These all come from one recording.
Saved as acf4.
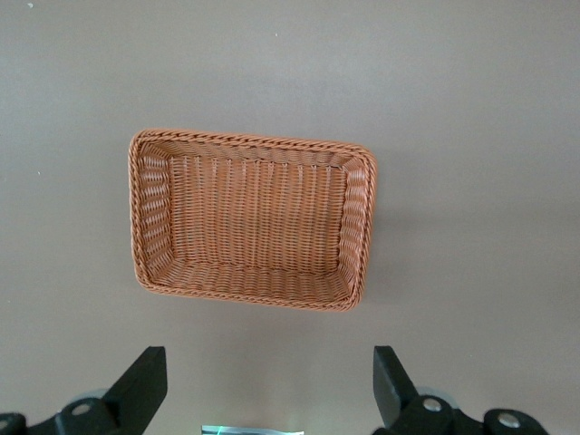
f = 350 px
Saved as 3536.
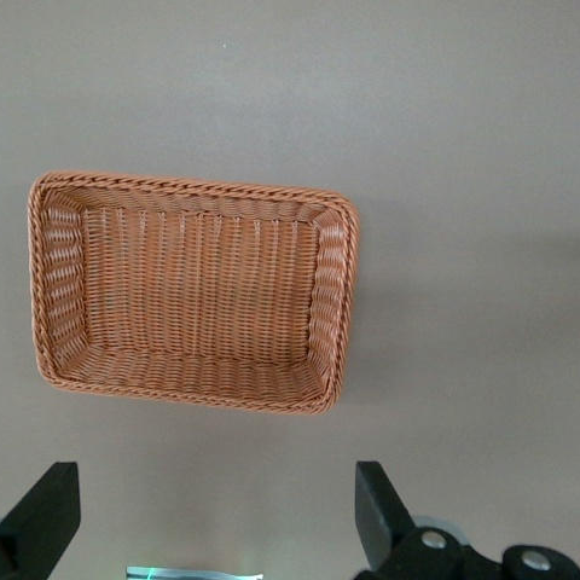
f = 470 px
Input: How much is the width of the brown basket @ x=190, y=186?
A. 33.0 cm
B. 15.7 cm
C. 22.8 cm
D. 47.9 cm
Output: A. 33.0 cm
